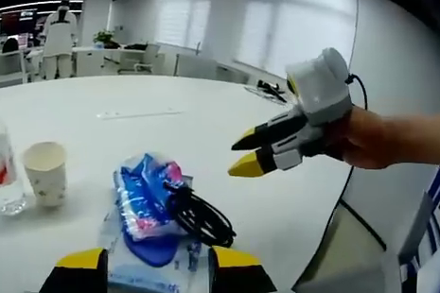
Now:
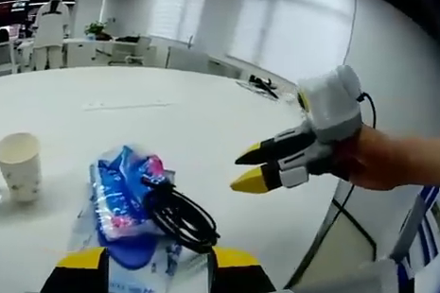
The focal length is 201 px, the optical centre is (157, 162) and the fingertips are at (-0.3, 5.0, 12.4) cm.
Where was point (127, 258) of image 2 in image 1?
[152, 256]
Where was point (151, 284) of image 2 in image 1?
[175, 279]
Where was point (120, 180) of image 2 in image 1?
[142, 186]
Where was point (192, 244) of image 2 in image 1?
[213, 242]
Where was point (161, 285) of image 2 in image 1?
[184, 281]
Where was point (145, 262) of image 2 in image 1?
[168, 260]
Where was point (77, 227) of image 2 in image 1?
[104, 229]
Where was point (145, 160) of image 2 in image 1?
[164, 166]
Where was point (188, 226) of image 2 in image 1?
[208, 226]
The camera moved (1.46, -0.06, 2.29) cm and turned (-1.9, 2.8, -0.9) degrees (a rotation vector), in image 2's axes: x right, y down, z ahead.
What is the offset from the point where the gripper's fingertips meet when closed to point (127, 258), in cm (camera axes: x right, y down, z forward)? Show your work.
In image 1: (152, 256)
Lens distortion: too large to triangulate
Estimated depth ≈ 20.5 cm
Right of the camera ≈ -3.4 cm
Down from the camera ≈ 10.8 cm
Offset = (right, down, depth) - fingertips = (-3.4, 10.8, 20.5) - (-0.3, 5.0, 12.4) = (-3.1, 5.8, 8.1) cm
Would closing now pinch that exact spot? no
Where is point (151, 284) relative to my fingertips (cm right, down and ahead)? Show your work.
In image 1: (175, 279)
Lens distortion: significant, but it mostly cancels in the depth
Corrected for the turn = (175, 279) rotated by (1.9, -2.8, 0.9) degrees = (163, 270)
Parallax in y = 270 - 284 = -14 px
Pixels from centre = 270 - 162 = 108 px
Depth = (focal length × move down - pixels from centre × move ahead) / parallax = (201 × (-0.06) - 108 × 2.29) / (-14) = (-12.06 - 247.32) / (-14) = -259.38 / (-14) = 18.5 cm
Right of the camera ≈ -0.6 cm
Down from the camera ≈ 12.9 cm
Offset = (right, down, depth) - fingertips = (-0.6, 12.9, 18.5) - (-0.3, 5.0, 12.4) = (-0.3, 7.9, 6.1) cm
Would closing now pinch that exact spot? no
